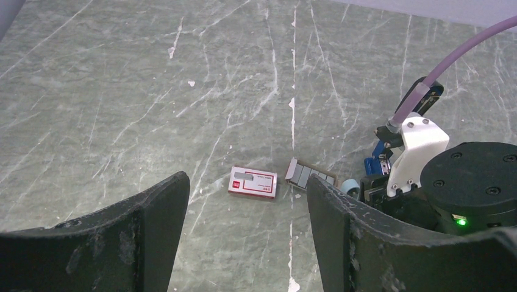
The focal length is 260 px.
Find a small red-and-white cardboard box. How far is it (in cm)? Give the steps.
Location: (252, 182)
Opposite edges: (229, 179), (276, 185)
Size in the image = √((276 − 229)² + (185 − 179)²) = 47 px
Real size ≈ 6.9 cm
Distance = focal length × real size ÷ size in the image = 260 × 6.9 ÷ 47 = 38.2 cm
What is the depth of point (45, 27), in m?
0.462
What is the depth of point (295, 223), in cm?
38.6
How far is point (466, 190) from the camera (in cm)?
15.1
